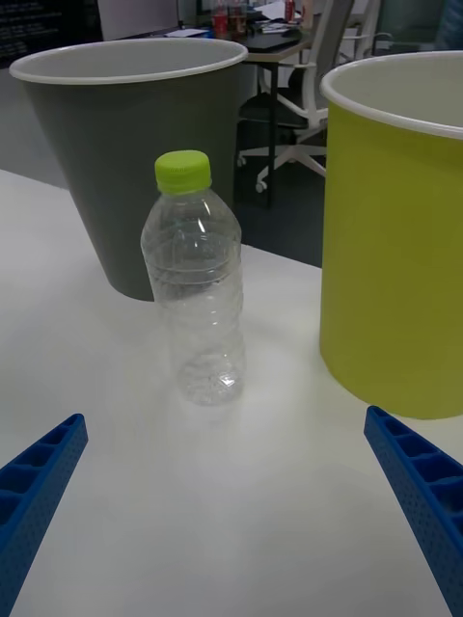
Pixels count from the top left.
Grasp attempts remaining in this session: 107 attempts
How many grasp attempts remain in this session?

There are 107 attempts remaining in this session.

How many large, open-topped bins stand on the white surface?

Two bins

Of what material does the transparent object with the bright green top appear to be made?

Clear plastic

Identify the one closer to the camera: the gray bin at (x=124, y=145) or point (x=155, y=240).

point (x=155, y=240)

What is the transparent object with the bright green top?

It is a bottle with a screw cap.

